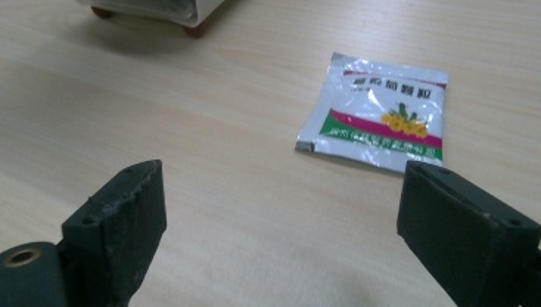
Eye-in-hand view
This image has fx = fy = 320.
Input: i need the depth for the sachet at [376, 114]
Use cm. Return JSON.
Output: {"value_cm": 17.2}
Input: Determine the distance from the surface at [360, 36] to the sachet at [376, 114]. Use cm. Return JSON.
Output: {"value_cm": 9.3}
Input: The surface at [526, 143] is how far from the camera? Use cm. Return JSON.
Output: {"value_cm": 17.1}
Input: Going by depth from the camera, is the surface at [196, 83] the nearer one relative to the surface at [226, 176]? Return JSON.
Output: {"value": false}
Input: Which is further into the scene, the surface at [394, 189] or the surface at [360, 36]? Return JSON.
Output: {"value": "surface at [360, 36]"}
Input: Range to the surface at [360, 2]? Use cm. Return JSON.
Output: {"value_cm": 27.2}
